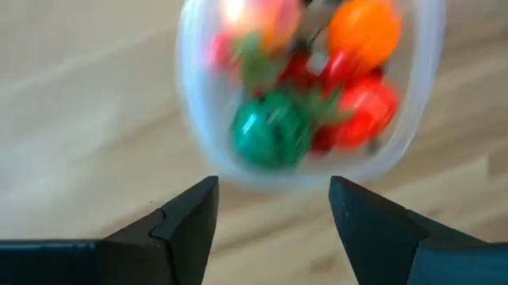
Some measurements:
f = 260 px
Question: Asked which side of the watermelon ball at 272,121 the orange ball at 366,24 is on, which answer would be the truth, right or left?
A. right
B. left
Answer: A. right

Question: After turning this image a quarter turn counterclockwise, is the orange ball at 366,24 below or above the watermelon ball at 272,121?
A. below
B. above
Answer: B. above

